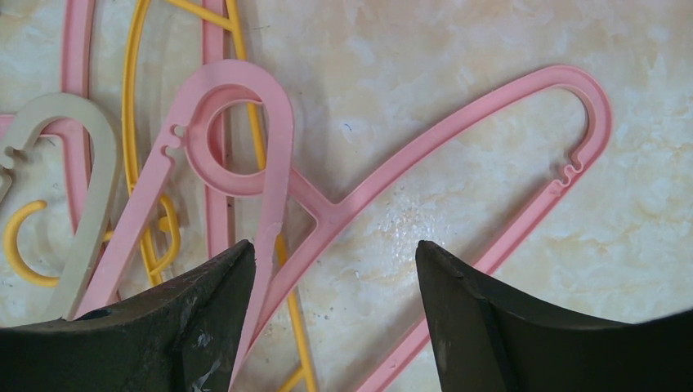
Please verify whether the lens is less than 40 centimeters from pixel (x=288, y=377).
yes

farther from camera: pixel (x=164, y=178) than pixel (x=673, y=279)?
no

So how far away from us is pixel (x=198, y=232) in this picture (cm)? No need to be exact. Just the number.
26

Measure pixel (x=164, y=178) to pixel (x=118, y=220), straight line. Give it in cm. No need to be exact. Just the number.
4

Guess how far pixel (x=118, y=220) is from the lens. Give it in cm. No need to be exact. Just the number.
23

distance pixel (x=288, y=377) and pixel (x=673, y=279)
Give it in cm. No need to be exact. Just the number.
31

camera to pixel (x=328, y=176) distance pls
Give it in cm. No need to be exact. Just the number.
26

